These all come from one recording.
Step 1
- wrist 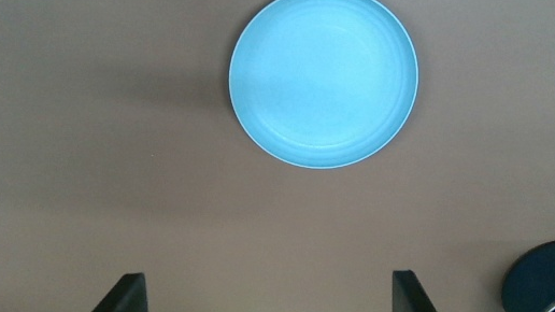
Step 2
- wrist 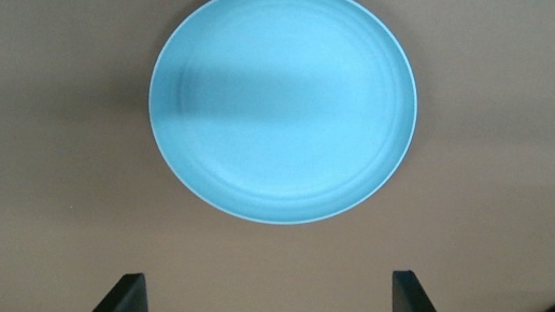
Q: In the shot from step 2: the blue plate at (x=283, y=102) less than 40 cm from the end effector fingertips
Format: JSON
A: {"value": true}
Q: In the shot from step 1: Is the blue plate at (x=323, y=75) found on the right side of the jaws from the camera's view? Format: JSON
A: {"value": true}
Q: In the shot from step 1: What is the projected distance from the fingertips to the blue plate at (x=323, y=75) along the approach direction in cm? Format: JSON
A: {"value_cm": 30.2}
